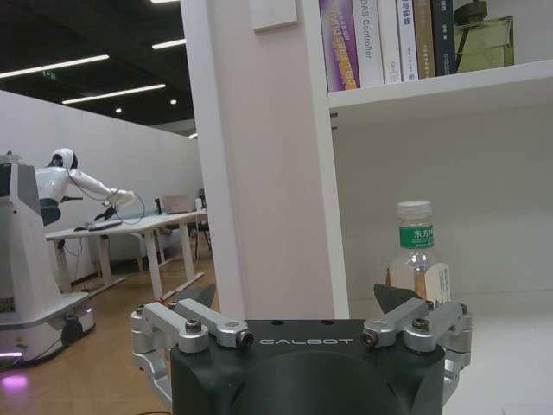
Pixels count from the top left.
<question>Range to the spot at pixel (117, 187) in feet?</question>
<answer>15</answer>
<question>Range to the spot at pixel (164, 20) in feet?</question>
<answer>19</answer>
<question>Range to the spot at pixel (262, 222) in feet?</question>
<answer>2</answer>
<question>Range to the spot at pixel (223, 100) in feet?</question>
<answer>2</answer>
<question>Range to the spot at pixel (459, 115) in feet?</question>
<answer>2</answer>
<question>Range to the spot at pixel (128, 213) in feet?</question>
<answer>11</answer>
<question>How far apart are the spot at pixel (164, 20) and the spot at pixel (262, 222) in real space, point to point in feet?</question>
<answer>20</answer>
